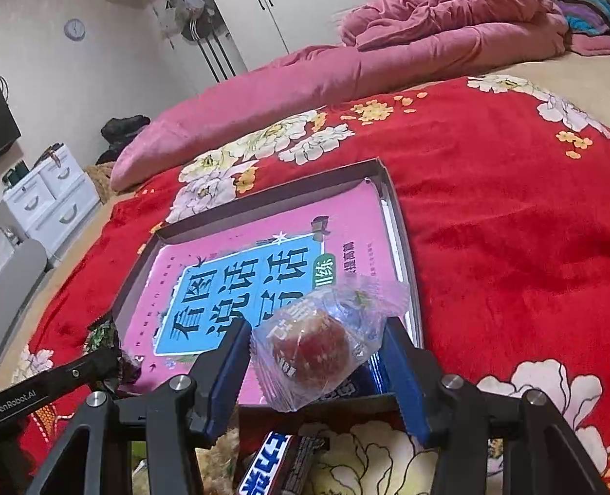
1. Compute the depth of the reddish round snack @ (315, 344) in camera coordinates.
About 10.0 cm
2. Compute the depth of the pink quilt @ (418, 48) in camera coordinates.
About 50.3 cm
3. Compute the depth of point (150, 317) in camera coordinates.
About 28.6 cm
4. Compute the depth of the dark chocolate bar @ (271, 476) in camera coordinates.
About 11.0 cm
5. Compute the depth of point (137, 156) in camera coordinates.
About 71.4 cm
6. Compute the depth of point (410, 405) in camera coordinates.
About 7.4 cm
